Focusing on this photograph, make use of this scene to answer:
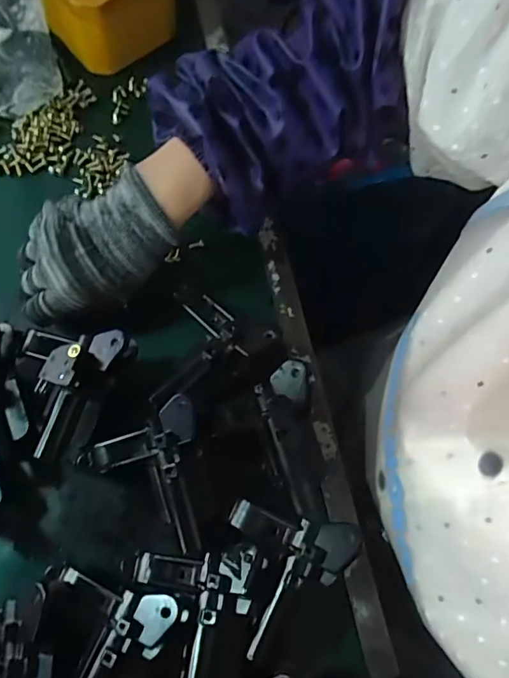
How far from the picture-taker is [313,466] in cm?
30.9

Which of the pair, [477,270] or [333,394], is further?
[333,394]

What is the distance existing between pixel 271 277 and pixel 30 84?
254 mm

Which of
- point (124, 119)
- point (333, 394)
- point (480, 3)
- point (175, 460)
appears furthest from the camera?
point (333, 394)

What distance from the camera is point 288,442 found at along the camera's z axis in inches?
12.14

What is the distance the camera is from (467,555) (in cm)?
22.9

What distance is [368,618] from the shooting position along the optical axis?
316mm

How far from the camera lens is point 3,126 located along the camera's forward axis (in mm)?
420

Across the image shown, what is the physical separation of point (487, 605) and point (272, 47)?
12.40 inches

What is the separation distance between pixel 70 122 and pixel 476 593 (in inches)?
17.41

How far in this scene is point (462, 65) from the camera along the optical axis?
26.3cm

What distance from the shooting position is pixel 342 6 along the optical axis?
30.1 cm

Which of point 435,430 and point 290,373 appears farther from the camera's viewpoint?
point 290,373

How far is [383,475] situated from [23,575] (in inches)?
9.40

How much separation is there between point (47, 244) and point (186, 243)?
0.385 ft

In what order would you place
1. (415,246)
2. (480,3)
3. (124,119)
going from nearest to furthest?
(480,3) → (124,119) → (415,246)

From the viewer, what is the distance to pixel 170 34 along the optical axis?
1.494 feet

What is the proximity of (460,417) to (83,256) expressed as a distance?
0.237m

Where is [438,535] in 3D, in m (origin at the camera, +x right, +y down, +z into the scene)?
(0.089, 0.099, 0.244)

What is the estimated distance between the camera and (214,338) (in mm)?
337

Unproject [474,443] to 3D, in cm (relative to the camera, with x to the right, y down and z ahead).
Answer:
(10.3, 5.2, 24.2)

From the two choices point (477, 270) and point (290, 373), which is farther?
point (290, 373)

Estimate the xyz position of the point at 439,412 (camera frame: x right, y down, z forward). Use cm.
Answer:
(9.3, 4.0, 25.9)
